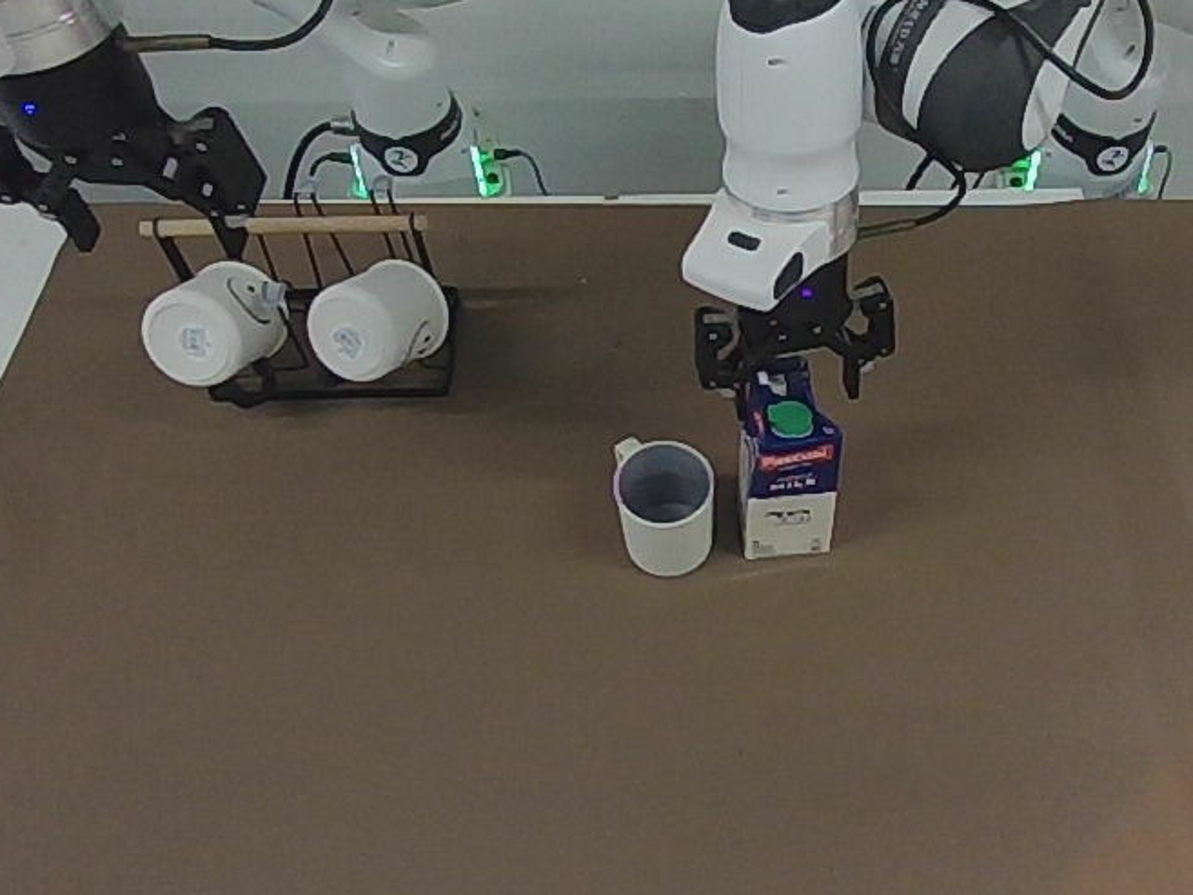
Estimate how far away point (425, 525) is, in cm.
100.0
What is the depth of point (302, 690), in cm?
90.5
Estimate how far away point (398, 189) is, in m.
1.316
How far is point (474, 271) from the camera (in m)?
1.184
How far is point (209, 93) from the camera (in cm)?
183.8
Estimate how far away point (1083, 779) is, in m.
0.880
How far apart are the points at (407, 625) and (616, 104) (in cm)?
118.4
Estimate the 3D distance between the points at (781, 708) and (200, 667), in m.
0.480
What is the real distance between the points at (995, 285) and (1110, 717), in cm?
47.6
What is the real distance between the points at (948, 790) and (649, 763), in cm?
23.6
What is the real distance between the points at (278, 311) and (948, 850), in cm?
71.9
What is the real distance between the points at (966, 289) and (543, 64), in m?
0.969
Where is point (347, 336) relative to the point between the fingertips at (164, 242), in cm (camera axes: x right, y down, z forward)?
1.7, 4.0, 26.1
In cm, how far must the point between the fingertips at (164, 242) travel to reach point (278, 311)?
28.7
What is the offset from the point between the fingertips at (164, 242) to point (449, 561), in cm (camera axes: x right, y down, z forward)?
9.9, 23.6, 28.1
